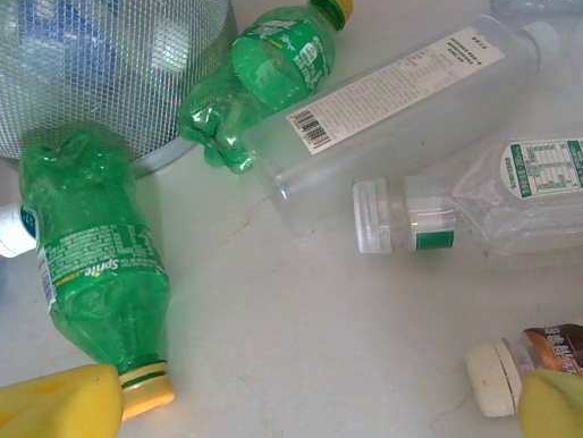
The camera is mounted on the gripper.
Could you estimate how far the bin at (91, 49) is from the camera?
Answer:
24.1cm.
Tell me: pixel (568, 168) or pixel (476, 85), which is nearer the camera?
Answer:
Pixel (568, 168).
Quick one: depth of pixel (465, 40)?
Answer:
25.5cm.
closest to cam between pixel (285, 66) and pixel (73, 245)?
Answer:
Pixel (73, 245).
Find the distance between pixel (413, 428) and the camera.
Answer:
20.9cm.
Could you estimate how far pixel (102, 392) is from the camera?
Answer:
8.8cm.
Using depth, how far is the bin at (91, 49) from pixel (568, 168)?
Answer:
24.6cm.
